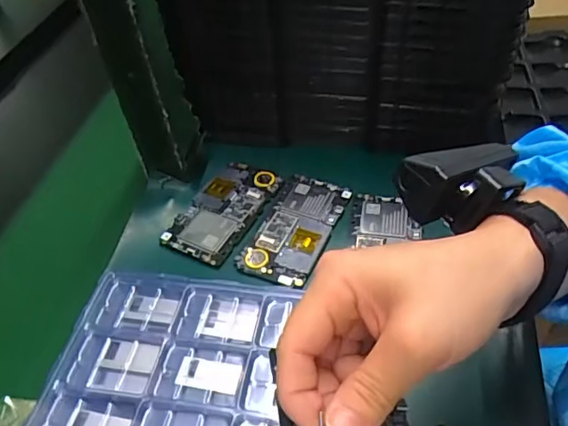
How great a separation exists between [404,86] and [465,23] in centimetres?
8.1

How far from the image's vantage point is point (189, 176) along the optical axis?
50.8cm

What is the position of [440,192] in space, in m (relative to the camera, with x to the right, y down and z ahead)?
(0.078, -0.010, 0.254)

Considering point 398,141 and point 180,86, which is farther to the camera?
point 398,141

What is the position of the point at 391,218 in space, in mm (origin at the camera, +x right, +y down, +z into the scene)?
(98, 5, 467)

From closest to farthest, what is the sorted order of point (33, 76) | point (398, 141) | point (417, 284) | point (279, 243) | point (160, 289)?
point (417, 284)
point (160, 289)
point (279, 243)
point (398, 141)
point (33, 76)

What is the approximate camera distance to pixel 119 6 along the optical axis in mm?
381

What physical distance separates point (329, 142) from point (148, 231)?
8.36 inches

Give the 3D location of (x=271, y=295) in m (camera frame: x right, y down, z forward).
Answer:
(-0.010, 0.064, 0.397)

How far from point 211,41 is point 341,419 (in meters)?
0.371

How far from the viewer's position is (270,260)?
17.58 inches

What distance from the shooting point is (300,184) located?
50.7 cm

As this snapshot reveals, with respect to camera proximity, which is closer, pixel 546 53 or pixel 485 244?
pixel 485 244

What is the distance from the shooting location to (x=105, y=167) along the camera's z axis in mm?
506

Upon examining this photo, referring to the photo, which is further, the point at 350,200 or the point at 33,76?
the point at 33,76

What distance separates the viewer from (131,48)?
0.406 m

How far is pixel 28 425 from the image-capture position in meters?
0.344

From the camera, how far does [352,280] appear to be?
0.208 meters

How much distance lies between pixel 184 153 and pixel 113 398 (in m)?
0.231

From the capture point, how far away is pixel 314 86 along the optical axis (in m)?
0.510

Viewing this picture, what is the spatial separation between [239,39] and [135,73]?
0.102 meters

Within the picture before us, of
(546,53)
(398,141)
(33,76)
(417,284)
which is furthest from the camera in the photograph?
(546,53)

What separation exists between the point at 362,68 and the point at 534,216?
0.915 feet
